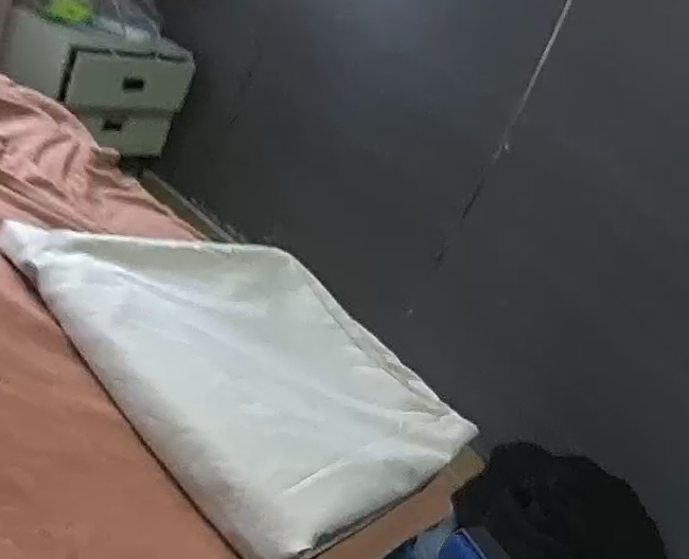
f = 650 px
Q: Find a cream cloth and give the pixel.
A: <243, 370>
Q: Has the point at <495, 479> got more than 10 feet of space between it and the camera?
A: no
